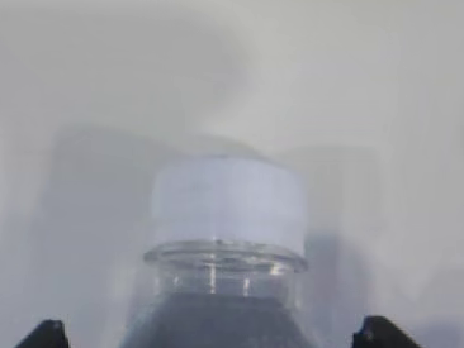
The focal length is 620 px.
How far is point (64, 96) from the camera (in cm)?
15.5
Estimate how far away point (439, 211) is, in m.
0.153
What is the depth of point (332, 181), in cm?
15.3
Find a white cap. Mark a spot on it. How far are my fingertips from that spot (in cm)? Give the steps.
Where the fingertips would meet: at (209, 339), depth ~ 12.1 cm
White cap: at (208, 198), depth ~ 11.3 cm
Forward = object depth - fingertip depth = 11.3 - 12.1 = -0.8 cm
Right of the fingertips ~ 0.0 cm
Down from the fingertips ~ -2.7 cm
Distance = sqrt(forward**2 + right**2 + down**2) = sqrt((-0.8)**2 + 0.0**2 + (-2.7)**2) = 2.8 cm
